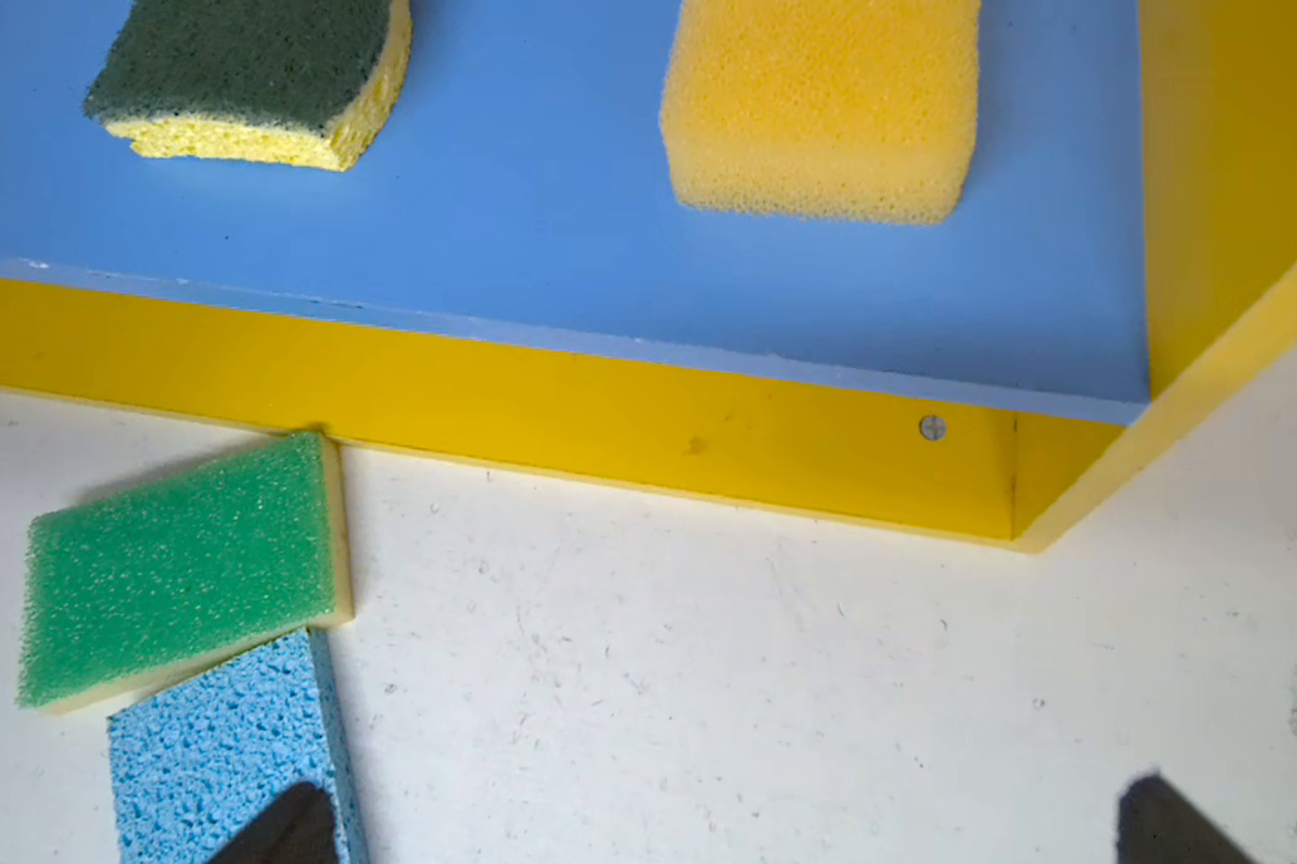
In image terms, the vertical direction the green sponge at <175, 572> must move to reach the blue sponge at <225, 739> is down.
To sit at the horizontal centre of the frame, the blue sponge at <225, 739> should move right.
